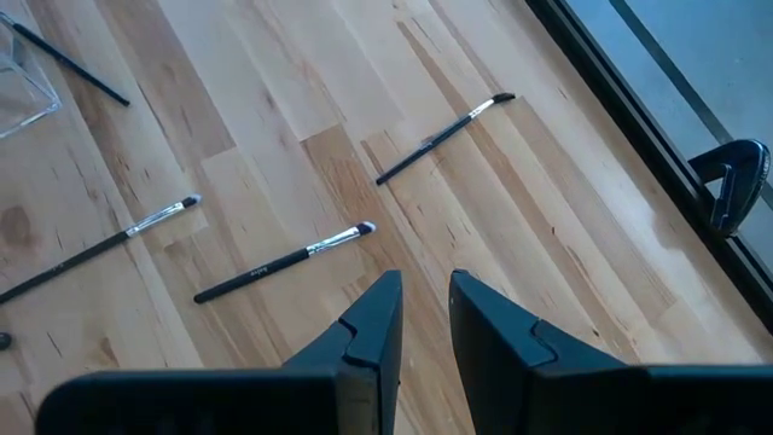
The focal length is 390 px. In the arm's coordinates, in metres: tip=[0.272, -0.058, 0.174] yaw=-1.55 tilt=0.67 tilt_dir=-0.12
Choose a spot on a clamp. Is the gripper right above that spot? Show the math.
Clamp: at (731, 181)
Going straight down, the gripper lands at: (380, 319)
Error right in the image ~ 0.314 m
Error up in the image ~ 0.122 m
Image right, in the arm's axes = (cos(yaw), sin(yaw)) = (cos(-1.55), sin(-1.55)) = (0.021, -1.000)
Image up, in the arm's axes = (-sin(yaw), cos(yaw)) = (1.000, 0.021)
Move = error right * image right + error up * image up = 0.314 * (0.021, -1.000) + 0.122 * (1.000, 0.021) = (0.129, -0.311) m
New position = tip + move = (0.272, -0.058) + (0.129, -0.311) = (0.401, -0.369) m
Length of the move = sqrt(0.129**2 + (-0.311)**2) = 0.337 m
Lined up (within 0.02 m)? 0.337 >= 0.02, so no
